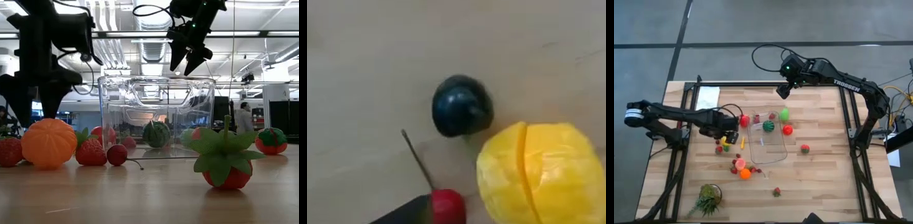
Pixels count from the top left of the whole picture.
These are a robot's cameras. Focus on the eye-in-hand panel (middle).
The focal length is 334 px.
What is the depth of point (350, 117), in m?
0.15
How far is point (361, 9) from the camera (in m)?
0.13
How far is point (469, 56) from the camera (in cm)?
14.0
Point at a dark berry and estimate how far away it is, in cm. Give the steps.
Pixel: (462, 107)
Edge pixels: (457, 75), (465, 134)
Apparent span = √((465 − 457)² + (134 − 75)²) = 60 px
Real span ≈ 2.4 cm
Depth = focal length × real span ÷ apparent span = 334 × 2.4 ÷ 60 = 13.4 cm
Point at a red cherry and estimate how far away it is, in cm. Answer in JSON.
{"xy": [447, 214], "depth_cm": 14.2}
